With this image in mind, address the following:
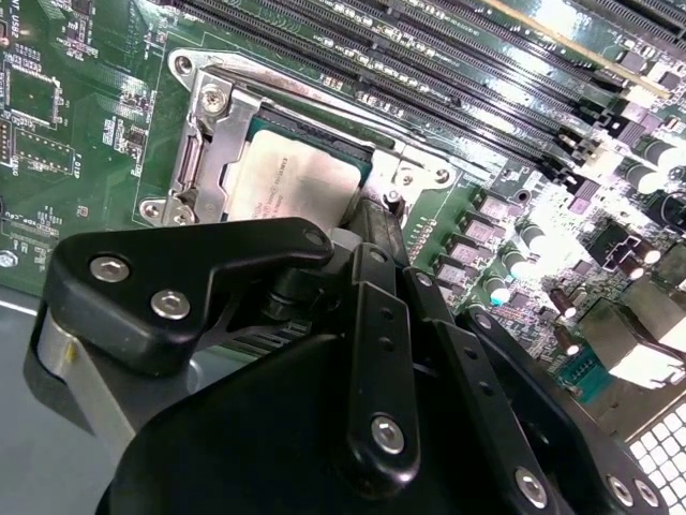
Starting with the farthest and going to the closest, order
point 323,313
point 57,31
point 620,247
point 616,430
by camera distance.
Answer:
point 616,430, point 620,247, point 57,31, point 323,313

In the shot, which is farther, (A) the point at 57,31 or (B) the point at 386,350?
(A) the point at 57,31

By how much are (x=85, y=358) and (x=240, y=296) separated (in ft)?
0.12

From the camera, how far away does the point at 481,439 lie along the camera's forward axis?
0.240 feet

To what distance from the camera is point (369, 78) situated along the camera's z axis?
13.5cm

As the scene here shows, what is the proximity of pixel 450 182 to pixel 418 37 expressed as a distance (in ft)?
0.17

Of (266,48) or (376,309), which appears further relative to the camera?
(266,48)

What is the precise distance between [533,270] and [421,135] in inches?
3.02

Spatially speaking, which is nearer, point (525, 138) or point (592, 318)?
point (525, 138)

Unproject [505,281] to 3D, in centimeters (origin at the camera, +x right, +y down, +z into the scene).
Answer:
(6.9, 1.2, 17.8)

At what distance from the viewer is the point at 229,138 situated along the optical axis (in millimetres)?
142

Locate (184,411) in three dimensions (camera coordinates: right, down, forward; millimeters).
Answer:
(-23, 23, 62)

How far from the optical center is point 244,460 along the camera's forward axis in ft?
0.20

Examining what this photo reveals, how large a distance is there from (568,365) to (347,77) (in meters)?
0.17

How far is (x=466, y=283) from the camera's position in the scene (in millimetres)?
179

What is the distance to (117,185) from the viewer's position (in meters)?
0.16

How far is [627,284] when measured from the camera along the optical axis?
0.18 metres

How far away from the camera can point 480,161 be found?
0.15 metres

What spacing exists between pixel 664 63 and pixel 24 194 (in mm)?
228

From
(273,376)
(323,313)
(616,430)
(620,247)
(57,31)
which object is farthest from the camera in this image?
(616,430)

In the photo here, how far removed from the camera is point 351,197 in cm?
15.3

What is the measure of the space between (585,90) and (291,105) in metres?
0.10

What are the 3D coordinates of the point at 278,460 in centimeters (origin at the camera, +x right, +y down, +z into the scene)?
(-0.9, 3.0, 6.2)
